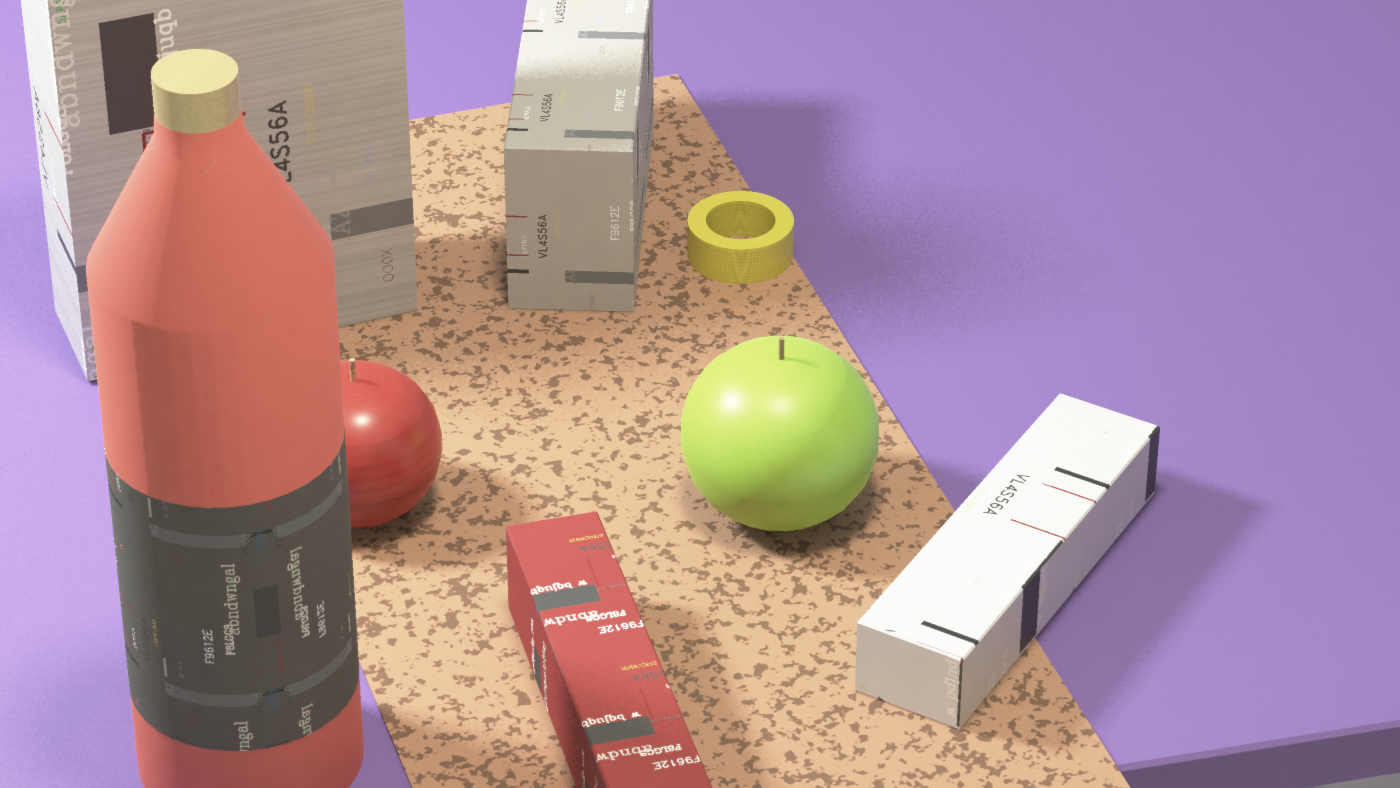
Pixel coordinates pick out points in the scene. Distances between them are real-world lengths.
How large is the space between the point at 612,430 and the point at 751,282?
128 millimetres

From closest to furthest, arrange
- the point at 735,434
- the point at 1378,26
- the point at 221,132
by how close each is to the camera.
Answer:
the point at 221,132 < the point at 735,434 < the point at 1378,26

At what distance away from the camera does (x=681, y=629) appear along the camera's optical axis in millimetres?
1642

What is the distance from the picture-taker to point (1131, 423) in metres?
1.70

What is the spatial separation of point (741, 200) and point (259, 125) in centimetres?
24.5

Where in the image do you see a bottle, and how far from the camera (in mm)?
(226, 454), 1442 mm

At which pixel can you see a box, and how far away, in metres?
(579, 154), 1.777 metres

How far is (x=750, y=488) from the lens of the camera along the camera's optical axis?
5.428 feet

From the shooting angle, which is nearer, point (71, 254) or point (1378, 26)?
point (71, 254)

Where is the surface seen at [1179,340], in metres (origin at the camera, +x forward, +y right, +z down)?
(1.811, 0.214, -0.024)

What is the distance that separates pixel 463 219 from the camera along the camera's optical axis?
1.89 m

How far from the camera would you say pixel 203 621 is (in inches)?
58.53

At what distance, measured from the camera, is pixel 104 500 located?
5.623ft

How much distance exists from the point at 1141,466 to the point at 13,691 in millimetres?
472

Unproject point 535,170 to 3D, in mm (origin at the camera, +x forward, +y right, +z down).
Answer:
(1783, -72, -98)

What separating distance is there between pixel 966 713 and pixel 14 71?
663 millimetres

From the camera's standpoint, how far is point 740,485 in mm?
1655

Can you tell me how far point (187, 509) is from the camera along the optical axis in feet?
4.78

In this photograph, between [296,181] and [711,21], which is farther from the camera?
[711,21]
